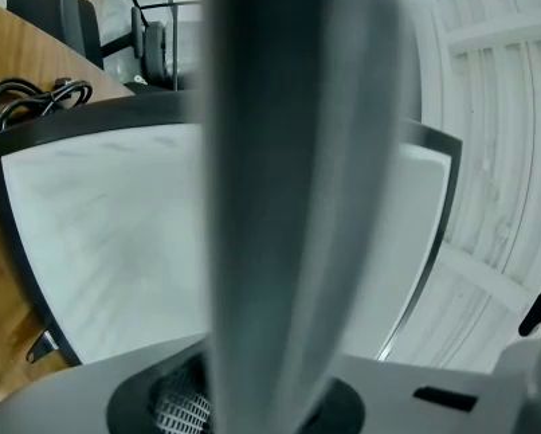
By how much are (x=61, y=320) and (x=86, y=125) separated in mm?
198

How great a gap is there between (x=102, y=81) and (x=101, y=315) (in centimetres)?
44.3

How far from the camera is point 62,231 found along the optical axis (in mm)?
138

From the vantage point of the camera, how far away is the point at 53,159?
0.316ft

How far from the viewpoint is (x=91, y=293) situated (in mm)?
181

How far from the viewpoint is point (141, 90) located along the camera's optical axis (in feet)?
2.407

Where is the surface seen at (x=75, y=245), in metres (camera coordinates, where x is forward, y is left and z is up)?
(0.158, 0.212, -0.027)

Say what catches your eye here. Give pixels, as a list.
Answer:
- coiled cable [36, 98]

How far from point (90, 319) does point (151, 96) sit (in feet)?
0.858

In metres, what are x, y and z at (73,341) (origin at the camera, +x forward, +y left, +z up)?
(0.132, 0.214, -0.138)

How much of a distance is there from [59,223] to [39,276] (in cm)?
5.6

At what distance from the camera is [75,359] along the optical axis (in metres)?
0.135

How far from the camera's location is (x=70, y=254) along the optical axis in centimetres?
14.9

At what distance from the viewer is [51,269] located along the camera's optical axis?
0.398ft

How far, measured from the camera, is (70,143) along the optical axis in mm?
94
